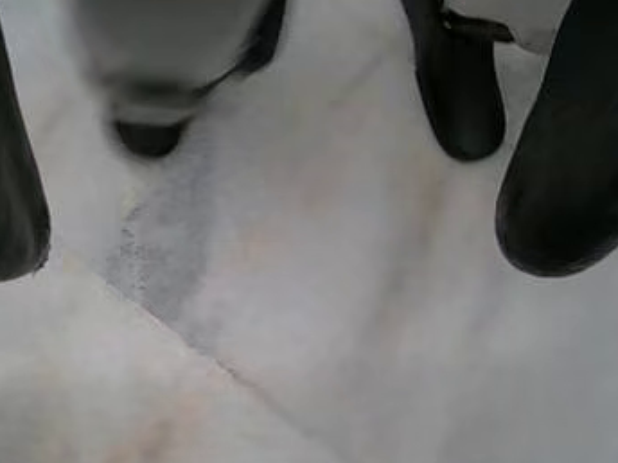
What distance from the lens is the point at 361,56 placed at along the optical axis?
65.8cm

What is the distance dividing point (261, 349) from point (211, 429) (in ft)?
0.271

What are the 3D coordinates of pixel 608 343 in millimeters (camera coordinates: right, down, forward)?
(280, 106, 681)

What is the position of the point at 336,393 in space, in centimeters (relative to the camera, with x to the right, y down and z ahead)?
(2.4, 14.4, 62.7)

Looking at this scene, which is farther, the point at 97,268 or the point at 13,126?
the point at 97,268

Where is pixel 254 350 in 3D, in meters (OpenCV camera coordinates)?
(-0.048, 0.104, 0.617)

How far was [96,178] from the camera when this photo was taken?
1.999ft

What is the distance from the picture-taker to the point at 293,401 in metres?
0.619

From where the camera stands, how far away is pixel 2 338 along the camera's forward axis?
0.580 m

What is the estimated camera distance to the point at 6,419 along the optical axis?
0.573 metres

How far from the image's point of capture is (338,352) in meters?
0.631

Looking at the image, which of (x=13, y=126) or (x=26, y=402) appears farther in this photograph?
(x=26, y=402)

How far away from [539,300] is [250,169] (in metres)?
0.292

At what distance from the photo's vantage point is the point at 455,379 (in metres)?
0.650

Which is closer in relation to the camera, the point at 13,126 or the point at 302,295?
the point at 13,126

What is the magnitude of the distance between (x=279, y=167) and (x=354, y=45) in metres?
0.128

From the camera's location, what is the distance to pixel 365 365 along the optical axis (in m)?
0.635

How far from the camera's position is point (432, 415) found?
2.110 ft

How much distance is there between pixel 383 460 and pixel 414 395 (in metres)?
0.064

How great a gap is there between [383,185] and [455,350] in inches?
6.41

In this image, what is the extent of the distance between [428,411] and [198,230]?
0.860 feet
